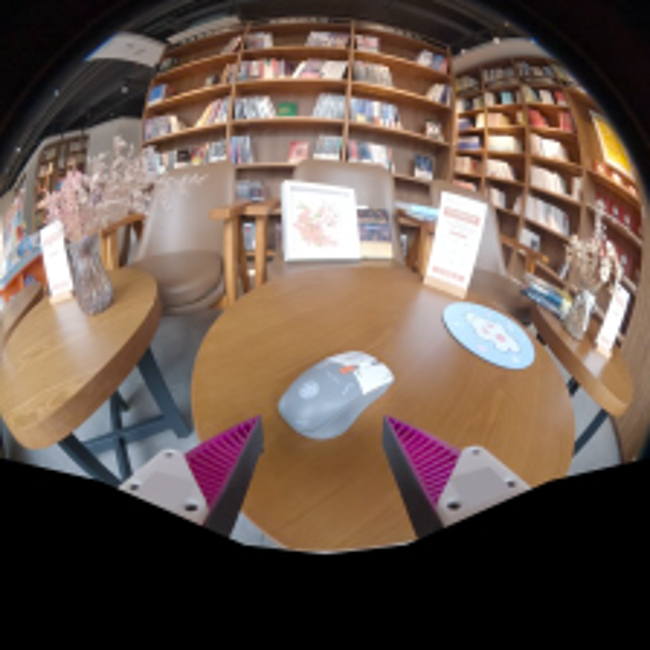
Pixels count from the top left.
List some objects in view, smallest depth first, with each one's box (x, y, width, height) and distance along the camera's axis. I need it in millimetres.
1. gray computer mouse: [279, 351, 116, 87], 220 mm
2. round blue mouse pad: [444, 302, 90, 67], 390 mm
3. white sign stand: [424, 192, 64, 107], 488 mm
4. beige chair: [429, 180, 117, 145], 830 mm
5. white framed picture: [281, 180, 79, 81], 853 mm
6. beige chair: [131, 162, 104, 151], 943 mm
7. book: [357, 206, 35, 52], 953 mm
8. beige chair: [267, 160, 136, 119], 976 mm
9. book: [313, 136, 29, 24], 1514 mm
10. book: [415, 154, 17, 26], 1666 mm
11. book: [287, 142, 23, 20], 1694 mm

